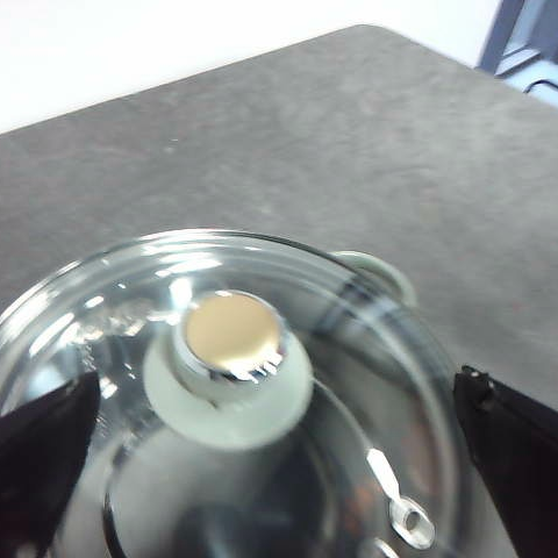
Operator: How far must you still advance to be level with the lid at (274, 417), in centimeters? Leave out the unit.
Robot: 7.5
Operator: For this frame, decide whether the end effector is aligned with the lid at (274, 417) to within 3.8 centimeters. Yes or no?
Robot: No
